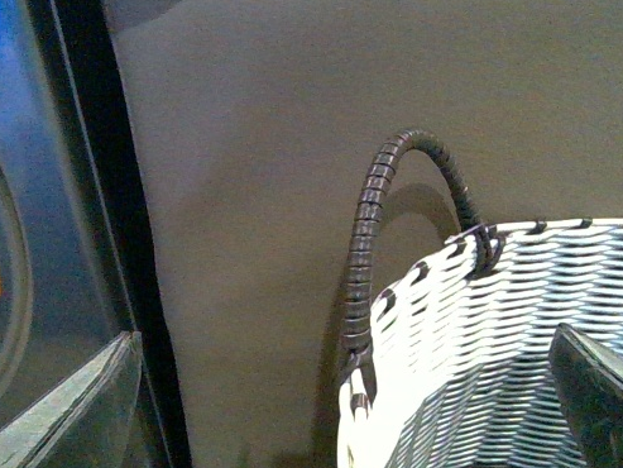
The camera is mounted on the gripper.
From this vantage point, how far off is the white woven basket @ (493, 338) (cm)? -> 37.2 cm
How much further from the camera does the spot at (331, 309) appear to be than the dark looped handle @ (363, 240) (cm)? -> 16.1 cm
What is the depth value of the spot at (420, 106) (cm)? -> 29.8 cm
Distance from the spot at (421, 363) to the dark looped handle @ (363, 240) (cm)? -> 14.3 cm
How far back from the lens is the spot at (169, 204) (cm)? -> 32.9 cm
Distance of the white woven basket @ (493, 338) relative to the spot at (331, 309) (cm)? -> 12.0 cm
